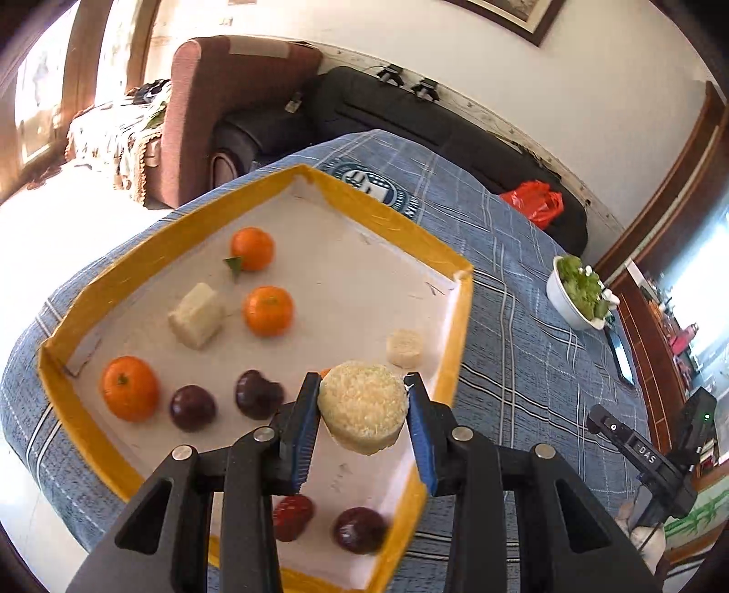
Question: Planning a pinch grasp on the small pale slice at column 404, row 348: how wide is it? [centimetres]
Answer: Probably around 2.9 cm.

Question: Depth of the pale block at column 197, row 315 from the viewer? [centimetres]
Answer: The depth is 14.9 cm.

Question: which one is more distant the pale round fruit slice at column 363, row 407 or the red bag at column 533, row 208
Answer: Farther: the red bag

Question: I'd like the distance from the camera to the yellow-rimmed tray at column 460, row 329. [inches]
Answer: 8.6 in, roughly.

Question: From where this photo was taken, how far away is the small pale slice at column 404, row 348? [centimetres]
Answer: Depth: 21.1 cm.

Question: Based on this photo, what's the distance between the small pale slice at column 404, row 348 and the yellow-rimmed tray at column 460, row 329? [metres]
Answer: I get 0.050 m.

